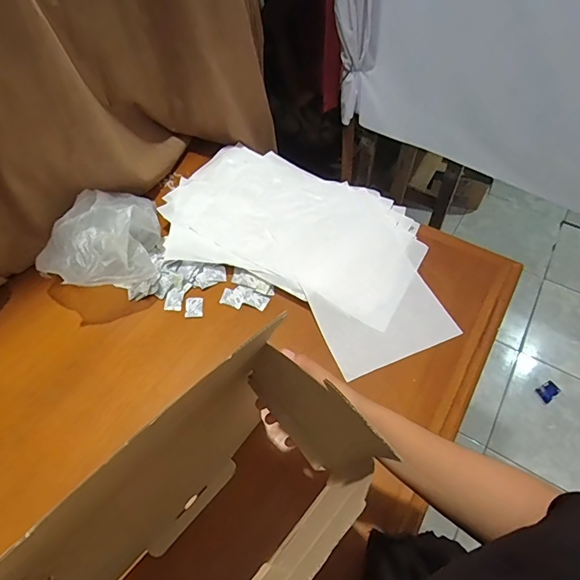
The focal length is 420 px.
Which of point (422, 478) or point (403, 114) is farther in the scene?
point (403, 114)

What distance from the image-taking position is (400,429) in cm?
41.2

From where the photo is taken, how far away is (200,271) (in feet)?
2.44

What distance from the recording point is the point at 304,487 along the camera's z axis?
0.56 metres

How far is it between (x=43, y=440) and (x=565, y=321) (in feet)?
5.26

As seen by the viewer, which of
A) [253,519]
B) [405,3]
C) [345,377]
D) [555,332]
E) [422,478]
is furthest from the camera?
[555,332]

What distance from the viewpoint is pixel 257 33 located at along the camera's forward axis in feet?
3.09

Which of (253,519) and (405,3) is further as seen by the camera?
(405,3)

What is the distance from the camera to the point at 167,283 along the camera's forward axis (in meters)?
0.73

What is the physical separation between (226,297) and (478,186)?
1.36m

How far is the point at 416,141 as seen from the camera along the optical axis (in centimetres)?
124.6

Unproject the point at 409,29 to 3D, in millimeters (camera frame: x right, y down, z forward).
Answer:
(281, -611, 995)

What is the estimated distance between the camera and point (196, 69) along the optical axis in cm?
75.8

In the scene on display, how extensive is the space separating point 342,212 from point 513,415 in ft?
3.12

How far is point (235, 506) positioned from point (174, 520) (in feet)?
0.26

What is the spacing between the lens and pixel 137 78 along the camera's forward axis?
2.549 ft

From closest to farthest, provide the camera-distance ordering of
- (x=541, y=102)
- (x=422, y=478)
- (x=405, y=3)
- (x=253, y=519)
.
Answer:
(x=422, y=478), (x=253, y=519), (x=541, y=102), (x=405, y=3)

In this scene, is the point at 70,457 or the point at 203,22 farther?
the point at 203,22

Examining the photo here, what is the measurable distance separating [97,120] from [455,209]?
1508mm

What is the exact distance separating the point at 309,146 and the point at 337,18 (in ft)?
3.35

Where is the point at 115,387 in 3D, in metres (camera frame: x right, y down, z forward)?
(-0.256, 0.143, 0.622)

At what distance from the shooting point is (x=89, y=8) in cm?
64.4

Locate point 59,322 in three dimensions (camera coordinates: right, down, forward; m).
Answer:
(-0.382, 0.053, 0.701)
